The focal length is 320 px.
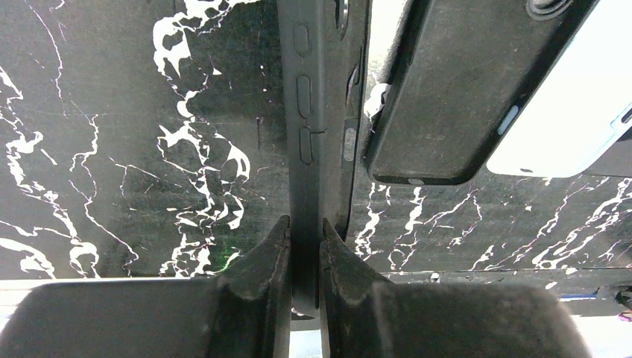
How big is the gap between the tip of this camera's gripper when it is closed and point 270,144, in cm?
6.1

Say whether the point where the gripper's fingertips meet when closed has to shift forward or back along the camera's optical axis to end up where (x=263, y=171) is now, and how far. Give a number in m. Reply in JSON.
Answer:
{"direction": "forward", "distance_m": 0.056}

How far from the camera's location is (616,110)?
0.620 ft

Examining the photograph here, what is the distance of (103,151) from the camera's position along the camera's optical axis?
0.182m

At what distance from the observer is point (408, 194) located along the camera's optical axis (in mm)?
235

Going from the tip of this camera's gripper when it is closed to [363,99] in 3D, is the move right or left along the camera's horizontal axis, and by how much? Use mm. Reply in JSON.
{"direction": "right", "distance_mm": 30}

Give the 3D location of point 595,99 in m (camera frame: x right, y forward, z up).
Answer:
(0.163, 0.182, 0.047)

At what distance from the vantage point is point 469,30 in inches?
5.91

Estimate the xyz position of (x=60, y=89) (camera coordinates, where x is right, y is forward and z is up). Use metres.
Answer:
(-0.121, 0.155, 0.045)

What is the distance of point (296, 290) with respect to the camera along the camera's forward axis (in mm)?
115

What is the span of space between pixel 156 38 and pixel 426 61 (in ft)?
0.419

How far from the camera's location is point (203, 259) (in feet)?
0.878

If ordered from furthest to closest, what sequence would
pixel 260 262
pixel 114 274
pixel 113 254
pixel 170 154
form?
pixel 114 274
pixel 113 254
pixel 170 154
pixel 260 262

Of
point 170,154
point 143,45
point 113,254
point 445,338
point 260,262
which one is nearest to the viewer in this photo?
point 445,338

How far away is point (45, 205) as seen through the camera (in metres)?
0.208

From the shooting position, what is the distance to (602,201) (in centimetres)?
26.4

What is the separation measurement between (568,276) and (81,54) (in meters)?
0.483

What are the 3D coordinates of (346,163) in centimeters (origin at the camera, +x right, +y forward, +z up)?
(2.3, 20.3, 1.2)

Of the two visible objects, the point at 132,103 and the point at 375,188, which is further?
the point at 375,188

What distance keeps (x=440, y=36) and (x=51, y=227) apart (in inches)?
10.74

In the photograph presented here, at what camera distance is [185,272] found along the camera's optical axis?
27.7cm

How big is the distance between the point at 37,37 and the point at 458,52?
0.630ft

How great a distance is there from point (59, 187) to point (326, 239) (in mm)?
184

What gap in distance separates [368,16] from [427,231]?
187 millimetres

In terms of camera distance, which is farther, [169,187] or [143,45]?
[169,187]

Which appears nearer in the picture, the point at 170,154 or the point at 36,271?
the point at 170,154

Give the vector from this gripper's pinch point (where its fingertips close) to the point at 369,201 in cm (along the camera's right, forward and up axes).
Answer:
(4.5, 8.6, 0.4)
